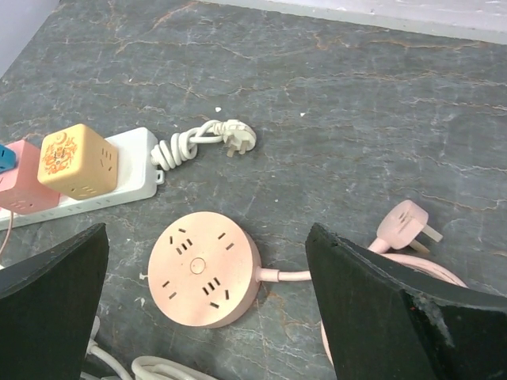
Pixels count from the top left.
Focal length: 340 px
Compared with the fingertips, the white power strip at x=135, y=168 sits off to the side by 8.0 cm left.
Projected onto the approach axis, the distance from the fingertips to the round pink disc at x=204, y=268 comes to 5.4 cm.
The camera is separated from the white power strip at x=135, y=168 by 36.9 cm.
Lining my fingers up with the round pink disc at x=204, y=268 takes a sideways move of 0.3 cm left.
